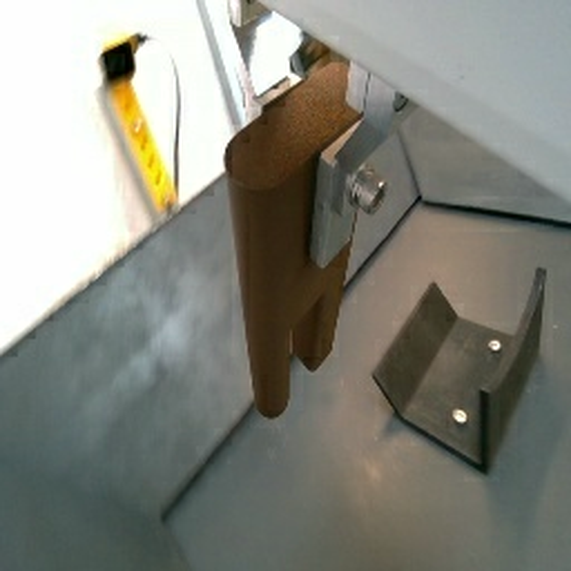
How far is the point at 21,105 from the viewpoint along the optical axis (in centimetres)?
44.1

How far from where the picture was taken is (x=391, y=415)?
34.6 centimetres

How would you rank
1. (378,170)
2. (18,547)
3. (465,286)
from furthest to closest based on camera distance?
(378,170) > (465,286) > (18,547)

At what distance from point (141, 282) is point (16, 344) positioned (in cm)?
13.4

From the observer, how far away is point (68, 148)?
1.550 ft

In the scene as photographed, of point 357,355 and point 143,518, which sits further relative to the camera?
point 357,355

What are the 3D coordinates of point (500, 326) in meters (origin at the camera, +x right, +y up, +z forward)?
(0.236, -0.031, 0.368)

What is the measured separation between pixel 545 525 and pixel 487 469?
0.138ft

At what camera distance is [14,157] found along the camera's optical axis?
0.445 metres

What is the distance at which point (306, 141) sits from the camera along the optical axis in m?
0.120

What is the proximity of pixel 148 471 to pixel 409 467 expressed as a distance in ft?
0.843

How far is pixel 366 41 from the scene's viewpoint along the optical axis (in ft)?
0.243

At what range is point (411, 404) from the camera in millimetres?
338

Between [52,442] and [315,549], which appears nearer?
[315,549]

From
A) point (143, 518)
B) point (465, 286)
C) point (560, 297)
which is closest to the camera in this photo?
point (143, 518)

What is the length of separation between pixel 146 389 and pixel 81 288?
12.0cm

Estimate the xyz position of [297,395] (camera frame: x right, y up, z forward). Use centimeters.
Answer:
(2.2, -9.3, 40.2)

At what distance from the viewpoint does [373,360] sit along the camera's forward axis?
0.398 m

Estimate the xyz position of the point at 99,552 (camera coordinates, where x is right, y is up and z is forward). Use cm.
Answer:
(-14.8, -16.3, 28.4)

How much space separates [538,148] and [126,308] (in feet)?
1.356

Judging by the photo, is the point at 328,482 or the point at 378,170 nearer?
the point at 328,482

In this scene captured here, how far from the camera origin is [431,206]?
0.555 meters

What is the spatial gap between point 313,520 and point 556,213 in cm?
40.4
